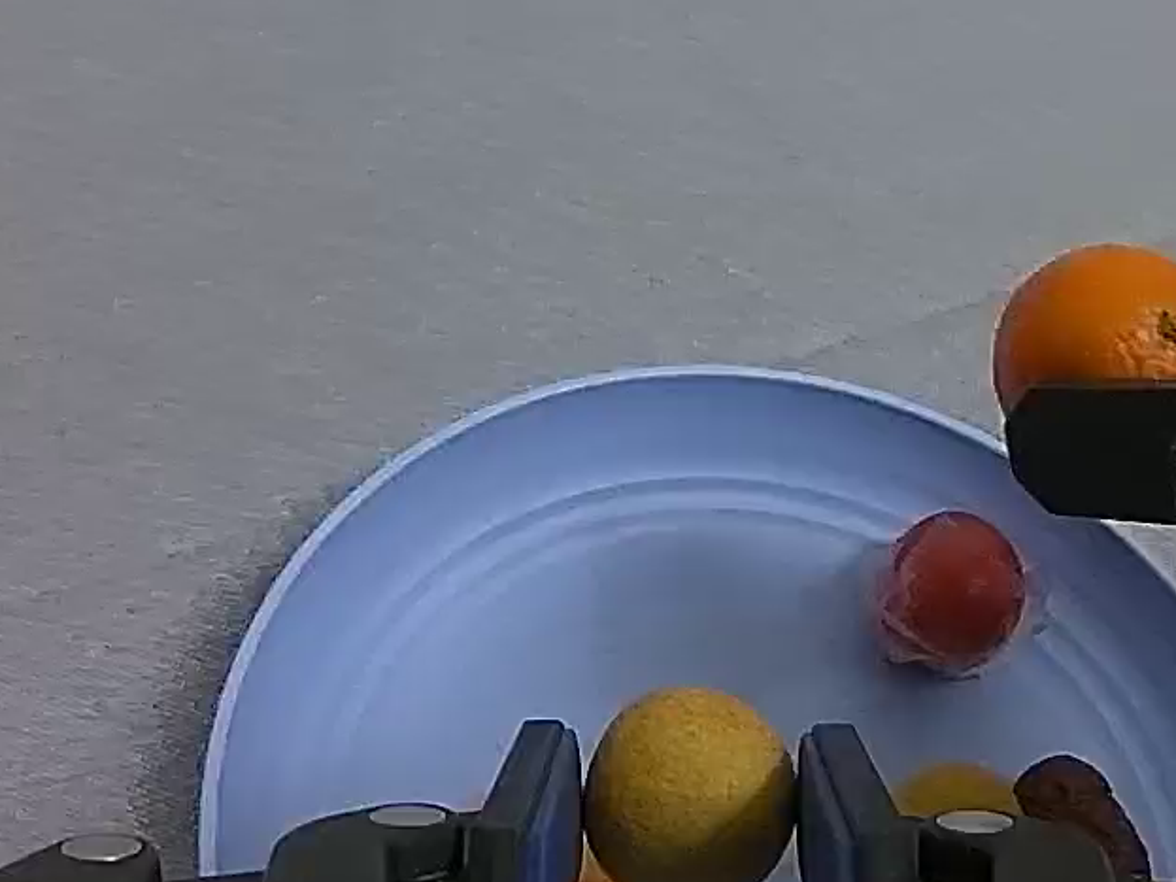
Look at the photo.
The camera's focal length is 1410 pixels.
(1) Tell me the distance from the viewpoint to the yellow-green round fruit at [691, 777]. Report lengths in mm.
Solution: 136 mm from the camera.
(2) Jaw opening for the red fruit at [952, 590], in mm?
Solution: Approximately 30 mm.
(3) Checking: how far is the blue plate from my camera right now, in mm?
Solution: Looks like 269 mm.
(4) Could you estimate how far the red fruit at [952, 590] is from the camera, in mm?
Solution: Around 263 mm.
